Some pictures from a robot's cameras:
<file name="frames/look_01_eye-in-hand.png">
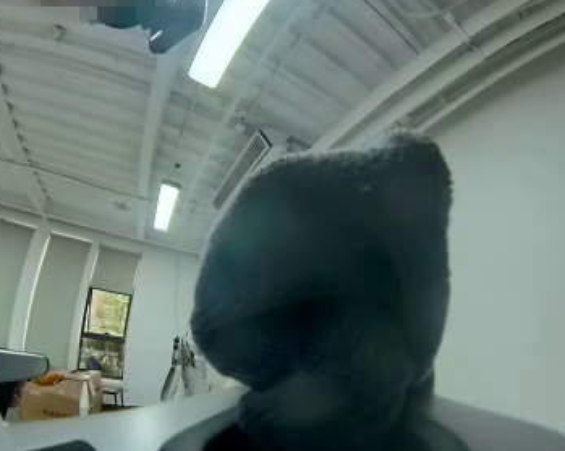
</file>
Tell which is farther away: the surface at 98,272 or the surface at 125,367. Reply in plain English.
As for the surface at 98,272 and the surface at 125,367, the farther away is the surface at 98,272.
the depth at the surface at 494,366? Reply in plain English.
In camera coordinates, the surface at 494,366 has a depth of 0.72 m.
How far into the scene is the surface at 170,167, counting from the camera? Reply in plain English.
The surface at 170,167 lies at roughly 2.52 m from the camera.
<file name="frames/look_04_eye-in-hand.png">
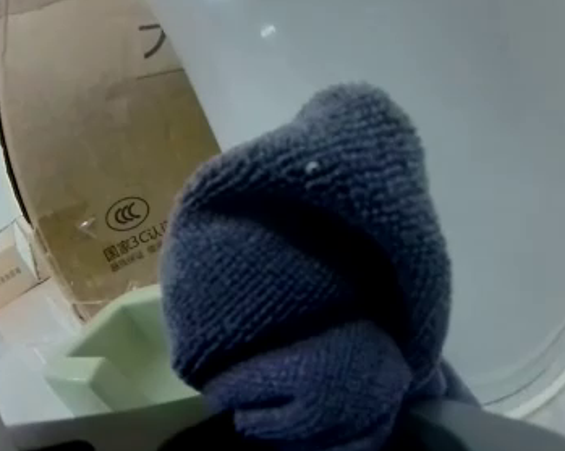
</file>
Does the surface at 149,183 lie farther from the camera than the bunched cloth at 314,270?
Yes.
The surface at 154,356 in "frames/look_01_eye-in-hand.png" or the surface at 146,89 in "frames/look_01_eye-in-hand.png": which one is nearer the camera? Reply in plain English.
Of the surface at 154,356 in "frames/look_01_eye-in-hand.png" and the surface at 146,89 in "frames/look_01_eye-in-hand.png", the camera is closer to the surface at 146,89 in "frames/look_01_eye-in-hand.png".
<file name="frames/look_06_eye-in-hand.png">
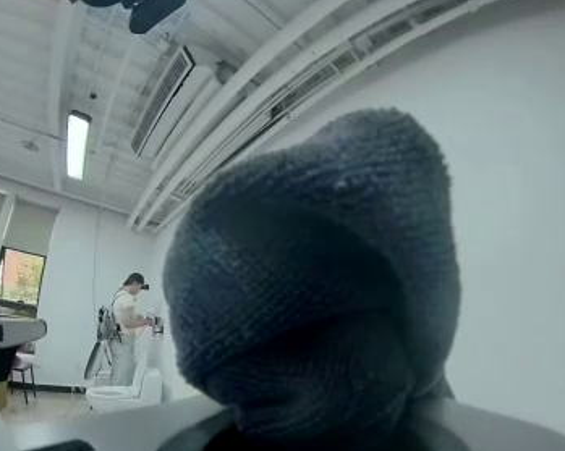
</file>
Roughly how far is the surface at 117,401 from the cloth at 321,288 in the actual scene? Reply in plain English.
A string stretched from the surface at 117,401 to the cloth at 321,288 would measure 2.69 m.
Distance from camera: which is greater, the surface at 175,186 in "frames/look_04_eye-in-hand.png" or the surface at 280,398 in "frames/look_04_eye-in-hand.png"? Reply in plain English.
Of the surface at 175,186 in "frames/look_04_eye-in-hand.png" and the surface at 280,398 in "frames/look_04_eye-in-hand.png", the more distant from the viewpoint is the surface at 175,186 in "frames/look_04_eye-in-hand.png".
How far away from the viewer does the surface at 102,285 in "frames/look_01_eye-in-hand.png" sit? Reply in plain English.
The surface at 102,285 in "frames/look_01_eye-in-hand.png" is at a depth of 3.46 m.
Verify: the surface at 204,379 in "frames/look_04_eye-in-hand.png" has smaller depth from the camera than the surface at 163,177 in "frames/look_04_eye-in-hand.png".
Yes.
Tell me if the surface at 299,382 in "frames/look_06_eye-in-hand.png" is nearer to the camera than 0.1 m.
Yes.
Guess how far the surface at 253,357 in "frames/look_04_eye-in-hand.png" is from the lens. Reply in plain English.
The distance from the camera to the surface at 253,357 in "frames/look_04_eye-in-hand.png" is 0.06 m.
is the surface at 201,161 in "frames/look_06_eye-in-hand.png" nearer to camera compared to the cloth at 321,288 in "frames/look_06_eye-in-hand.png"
No.
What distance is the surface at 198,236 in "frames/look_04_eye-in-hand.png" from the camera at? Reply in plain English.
The z-distance from the camera to the surface at 198,236 in "frames/look_04_eye-in-hand.png" is 0.07 m.
